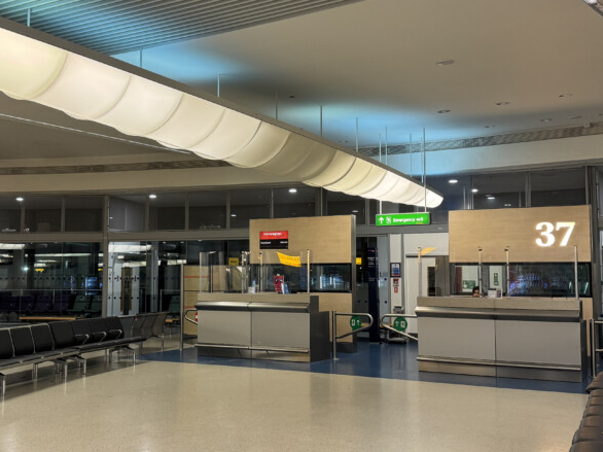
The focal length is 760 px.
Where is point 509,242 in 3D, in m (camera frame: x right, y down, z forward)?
(3.56, 0.28, 13.38)

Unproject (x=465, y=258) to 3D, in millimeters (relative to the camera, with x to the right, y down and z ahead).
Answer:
(2896, 582, 13750)

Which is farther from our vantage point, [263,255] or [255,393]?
[263,255]

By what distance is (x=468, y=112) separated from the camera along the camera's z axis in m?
12.1

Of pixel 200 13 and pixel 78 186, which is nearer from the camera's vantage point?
pixel 200 13

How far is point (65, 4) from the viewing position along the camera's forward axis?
673 cm

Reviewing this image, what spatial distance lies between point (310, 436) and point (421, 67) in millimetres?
4826

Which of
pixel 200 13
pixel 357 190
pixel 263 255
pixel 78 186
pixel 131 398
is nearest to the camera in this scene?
pixel 200 13

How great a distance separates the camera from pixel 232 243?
16.5 m

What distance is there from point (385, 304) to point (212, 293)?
4165 millimetres

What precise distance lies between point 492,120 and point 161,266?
798 centimetres

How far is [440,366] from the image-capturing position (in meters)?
11.4

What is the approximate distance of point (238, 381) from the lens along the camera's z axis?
10.2 m

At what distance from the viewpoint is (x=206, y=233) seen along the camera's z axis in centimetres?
1629

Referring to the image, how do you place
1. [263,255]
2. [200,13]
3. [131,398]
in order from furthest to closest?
[263,255], [131,398], [200,13]

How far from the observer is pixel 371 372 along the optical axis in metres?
11.2

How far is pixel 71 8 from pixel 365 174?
17.7 feet

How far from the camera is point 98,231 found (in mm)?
17042

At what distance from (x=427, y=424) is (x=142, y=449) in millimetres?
2780

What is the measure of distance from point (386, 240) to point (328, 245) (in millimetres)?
1805

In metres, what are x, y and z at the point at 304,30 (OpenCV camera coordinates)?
(0.02, -2.03, 7.84)

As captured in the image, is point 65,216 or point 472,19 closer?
point 472,19

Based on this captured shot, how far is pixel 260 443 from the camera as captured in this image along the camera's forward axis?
641cm
